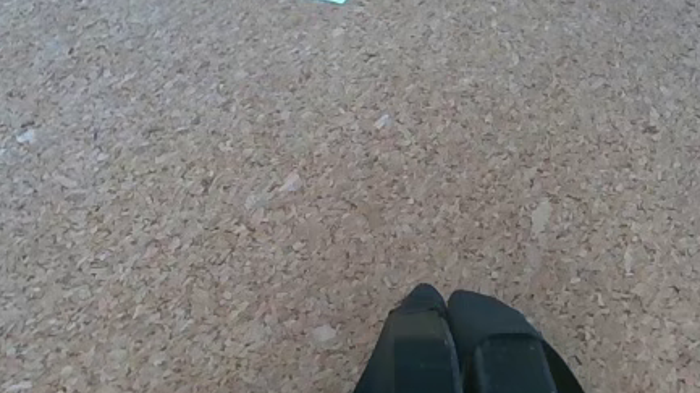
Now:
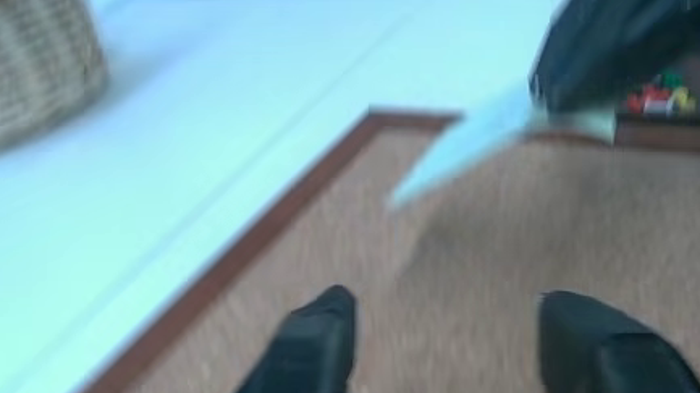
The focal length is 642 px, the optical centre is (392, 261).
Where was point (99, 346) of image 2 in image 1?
out of view
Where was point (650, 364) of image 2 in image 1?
on the gripper
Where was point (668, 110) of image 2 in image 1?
out of view
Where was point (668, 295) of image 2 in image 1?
[484, 33]
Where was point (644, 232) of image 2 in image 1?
out of view
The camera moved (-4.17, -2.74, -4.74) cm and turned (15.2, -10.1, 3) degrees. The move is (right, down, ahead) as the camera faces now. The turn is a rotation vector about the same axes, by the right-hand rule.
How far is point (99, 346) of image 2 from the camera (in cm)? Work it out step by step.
In image 1: out of view, so can't triangulate
Estimated depth ≈ 25.9 cm
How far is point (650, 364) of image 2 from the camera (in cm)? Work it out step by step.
In image 1: it moves with the camera, so can't triangulate
Estimated depth ≈ 7.2 cm
